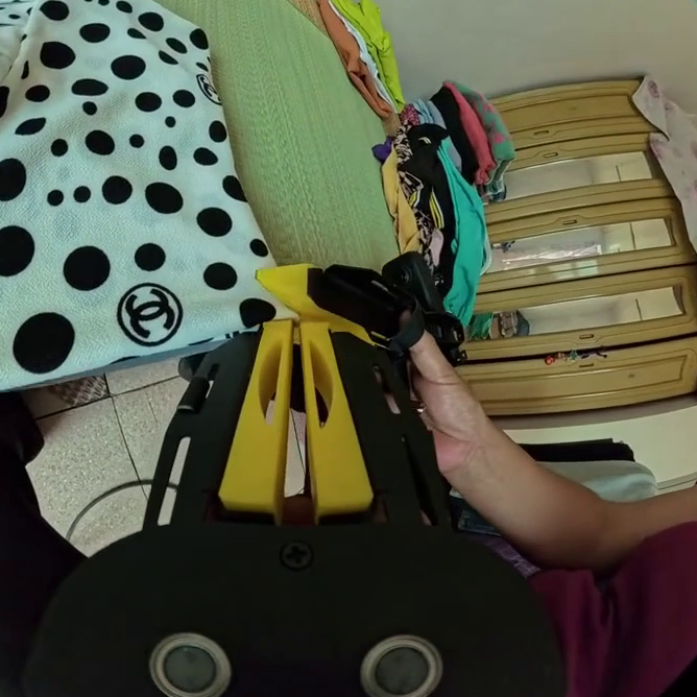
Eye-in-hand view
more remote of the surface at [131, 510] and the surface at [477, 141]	surface at [477, 141]
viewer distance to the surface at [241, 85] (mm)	285
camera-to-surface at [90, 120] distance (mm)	108
